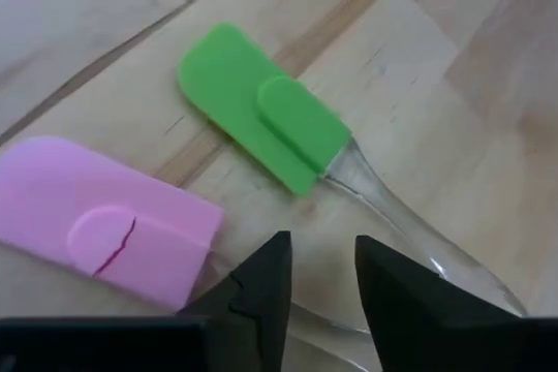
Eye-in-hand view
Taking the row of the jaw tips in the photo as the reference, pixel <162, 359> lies below it.
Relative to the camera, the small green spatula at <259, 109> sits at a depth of 0.101 m.
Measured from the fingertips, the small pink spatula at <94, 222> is 0.066 m away.
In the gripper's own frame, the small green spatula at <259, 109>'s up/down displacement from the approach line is 0.044 m up.
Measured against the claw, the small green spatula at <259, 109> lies left.
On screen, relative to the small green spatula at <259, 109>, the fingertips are lower.
